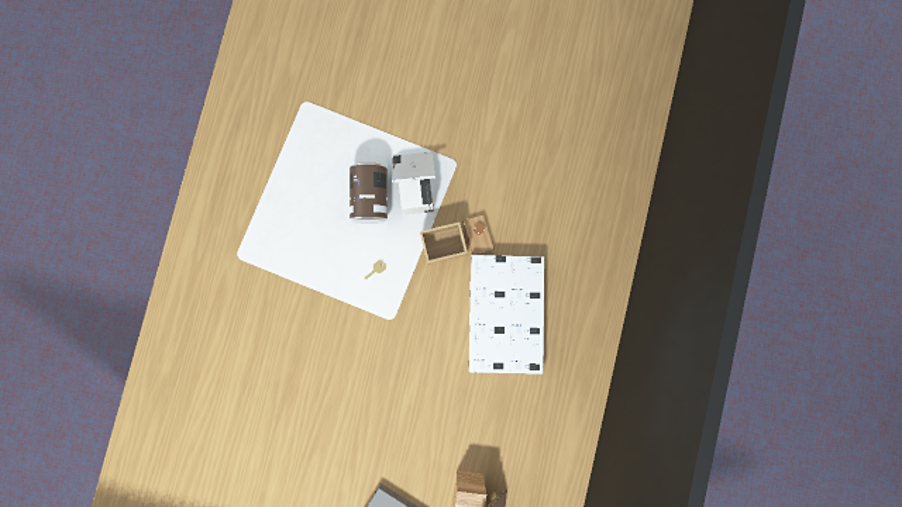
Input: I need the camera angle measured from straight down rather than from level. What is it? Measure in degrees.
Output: 4
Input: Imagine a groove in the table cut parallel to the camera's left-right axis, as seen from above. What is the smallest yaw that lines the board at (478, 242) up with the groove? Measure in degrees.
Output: 74
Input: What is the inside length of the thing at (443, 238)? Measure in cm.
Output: 7.1
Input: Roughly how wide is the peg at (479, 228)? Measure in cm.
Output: 2.1
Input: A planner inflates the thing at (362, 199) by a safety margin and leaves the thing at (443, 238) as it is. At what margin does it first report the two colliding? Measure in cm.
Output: 7.0
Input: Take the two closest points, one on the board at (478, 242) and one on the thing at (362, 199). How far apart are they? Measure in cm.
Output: 15.1
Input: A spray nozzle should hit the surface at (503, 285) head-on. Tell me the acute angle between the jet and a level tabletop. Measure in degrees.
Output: 90
